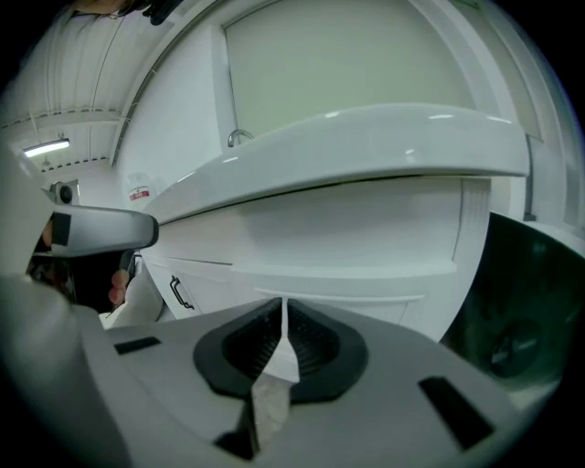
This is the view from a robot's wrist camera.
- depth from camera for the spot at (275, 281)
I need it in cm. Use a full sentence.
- The spot at (275, 281) appears at a camera distance of 18.1 cm.
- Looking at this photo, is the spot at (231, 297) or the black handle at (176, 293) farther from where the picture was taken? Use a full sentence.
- Measured from the camera, the farther of the spot at (231, 297) and the black handle at (176, 293) is the black handle at (176, 293).
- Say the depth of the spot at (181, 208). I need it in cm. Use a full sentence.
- The spot at (181, 208) is at a depth of 16.6 cm.
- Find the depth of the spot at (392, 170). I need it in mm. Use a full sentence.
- The estimated depth of the spot at (392, 170) from the camera is 79 mm.
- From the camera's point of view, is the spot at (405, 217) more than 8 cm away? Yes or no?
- yes
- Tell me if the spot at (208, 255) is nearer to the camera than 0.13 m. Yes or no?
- no
